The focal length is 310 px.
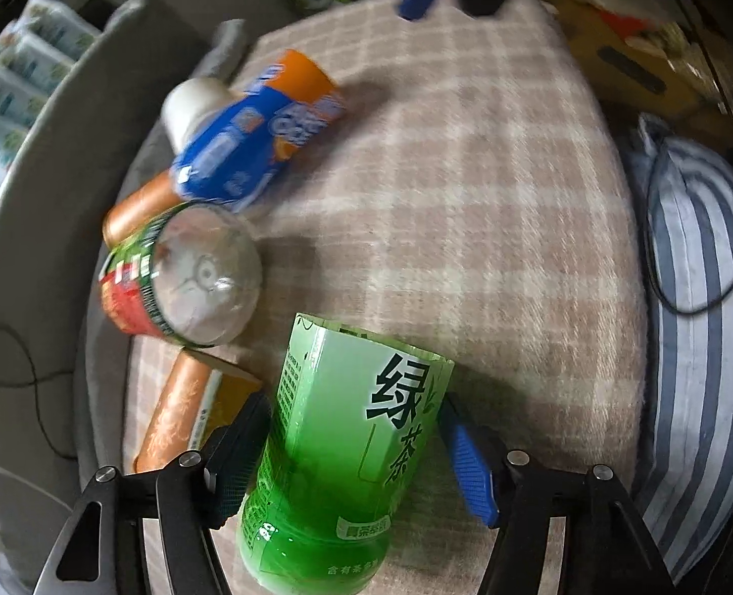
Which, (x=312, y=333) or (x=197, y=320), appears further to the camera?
(x=197, y=320)

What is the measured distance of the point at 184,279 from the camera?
0.13 meters

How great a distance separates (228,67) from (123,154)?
0.544ft

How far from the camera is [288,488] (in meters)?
0.08

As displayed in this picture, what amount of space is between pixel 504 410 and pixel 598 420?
1.89 inches

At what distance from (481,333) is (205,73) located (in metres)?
0.40

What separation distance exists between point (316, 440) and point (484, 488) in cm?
4.7

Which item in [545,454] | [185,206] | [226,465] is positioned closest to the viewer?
[226,465]

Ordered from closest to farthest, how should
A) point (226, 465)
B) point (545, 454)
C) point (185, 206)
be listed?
1. point (226, 465)
2. point (545, 454)
3. point (185, 206)

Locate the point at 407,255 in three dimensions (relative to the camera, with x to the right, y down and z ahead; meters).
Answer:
(0.021, -0.022, 0.157)

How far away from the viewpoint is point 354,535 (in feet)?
0.25

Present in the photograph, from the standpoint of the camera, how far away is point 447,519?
0.385 ft

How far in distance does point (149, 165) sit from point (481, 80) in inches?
12.22

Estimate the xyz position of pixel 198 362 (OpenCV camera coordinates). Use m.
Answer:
(-0.082, 0.031, 0.134)

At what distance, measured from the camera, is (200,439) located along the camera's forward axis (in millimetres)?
123

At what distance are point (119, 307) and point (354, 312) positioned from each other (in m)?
0.14

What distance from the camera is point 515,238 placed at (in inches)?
5.43

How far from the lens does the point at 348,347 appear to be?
80mm

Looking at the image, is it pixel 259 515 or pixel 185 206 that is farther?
pixel 185 206

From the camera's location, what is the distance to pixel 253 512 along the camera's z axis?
0.265 feet

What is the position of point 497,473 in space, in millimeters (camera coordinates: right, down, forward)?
(34, 44, 65)

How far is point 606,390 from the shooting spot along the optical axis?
10.5cm

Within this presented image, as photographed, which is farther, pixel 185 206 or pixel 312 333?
pixel 185 206
